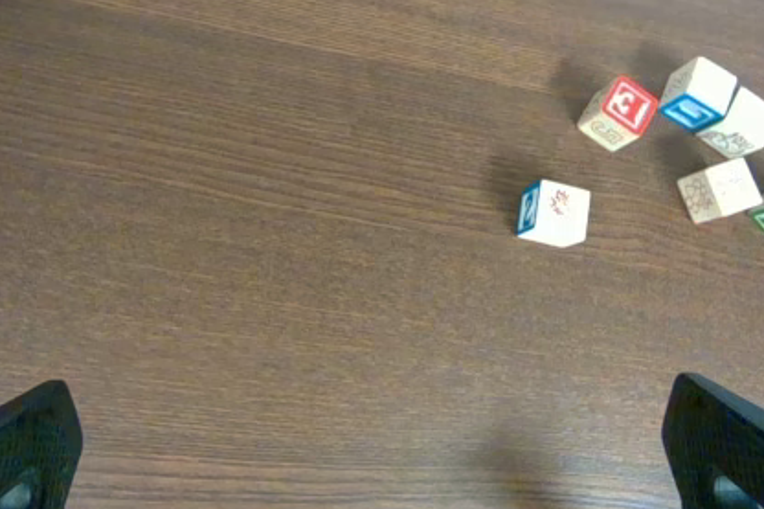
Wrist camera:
Question: Which way to the pale wooden alphabet cube at x=719, y=190 from the tool tip, left or right?
(1) left
(2) right
Answer: (2)

Question: What is the remaining forward travel for the fingers to reach the pale wooden alphabet cube at x=719, y=190?
(1) 10.2 inches
(2) 4.4 inches
(3) 6.7 inches
Answer: (1)

